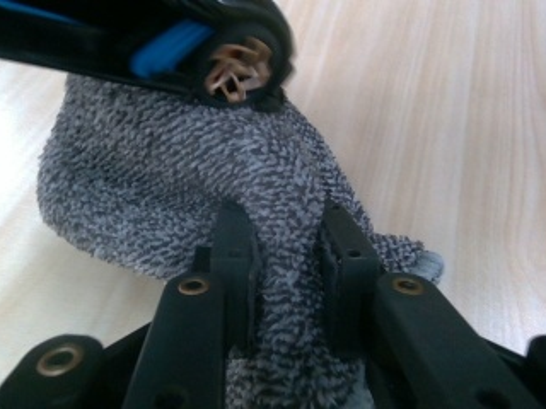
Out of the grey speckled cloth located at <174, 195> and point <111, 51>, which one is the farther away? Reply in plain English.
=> Of the grey speckled cloth located at <174, 195> and point <111, 51>, the more distant from the viewpoint is the grey speckled cloth located at <174, 195>.
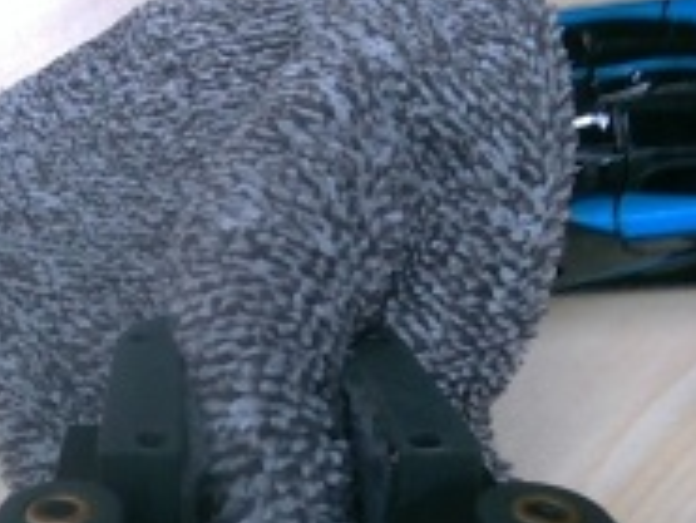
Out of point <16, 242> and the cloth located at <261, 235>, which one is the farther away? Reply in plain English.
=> Of point <16, 242> and the cloth located at <261, 235>, the more distant from the viewpoint is point <16, 242>.
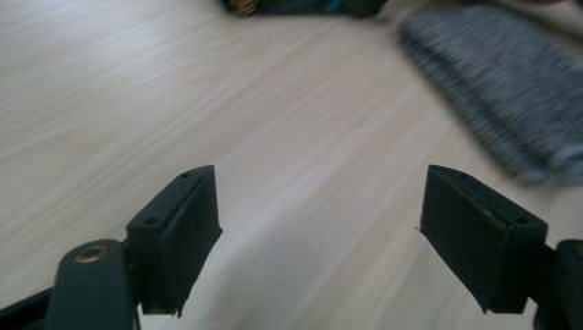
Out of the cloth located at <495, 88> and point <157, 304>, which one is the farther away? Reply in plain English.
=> Of the cloth located at <495, 88> and point <157, 304>, the more distant from the viewpoint is the cloth located at <495, 88>.
